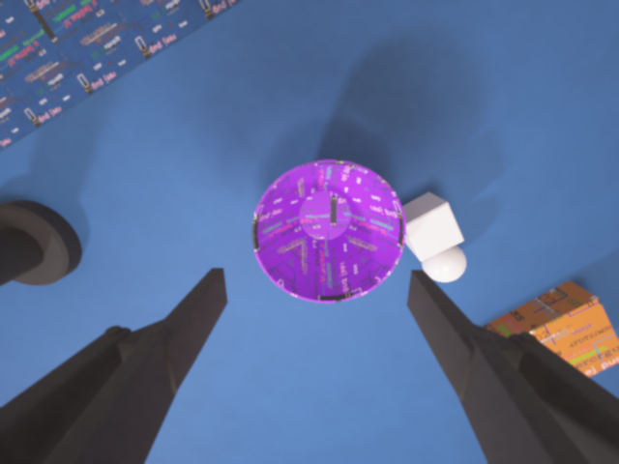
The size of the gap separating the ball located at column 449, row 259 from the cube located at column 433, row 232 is 0.5 centimetres.
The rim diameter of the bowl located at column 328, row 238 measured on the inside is 11.9 centimetres.
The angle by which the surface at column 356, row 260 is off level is 59 deg.
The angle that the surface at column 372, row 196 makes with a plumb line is 30 deg.
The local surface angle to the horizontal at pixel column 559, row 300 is 90 deg.
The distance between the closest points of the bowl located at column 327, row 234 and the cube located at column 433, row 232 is 1.3 centimetres.
